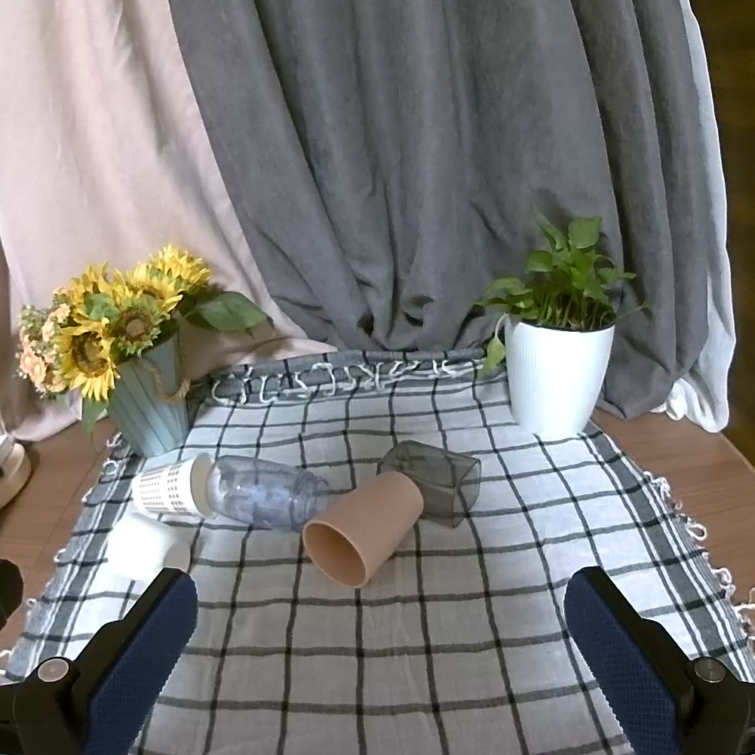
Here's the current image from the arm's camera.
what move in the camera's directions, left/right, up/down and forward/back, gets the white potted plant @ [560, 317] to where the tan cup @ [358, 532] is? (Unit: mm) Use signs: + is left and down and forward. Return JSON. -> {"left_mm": 235, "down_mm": 224, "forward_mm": -141}
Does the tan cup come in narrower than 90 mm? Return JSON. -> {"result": true}
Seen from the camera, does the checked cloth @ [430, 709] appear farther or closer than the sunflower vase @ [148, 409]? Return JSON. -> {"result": "closer"}
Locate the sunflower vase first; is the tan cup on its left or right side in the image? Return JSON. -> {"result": "right"}
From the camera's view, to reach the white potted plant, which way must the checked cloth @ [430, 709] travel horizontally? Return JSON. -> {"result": "right"}
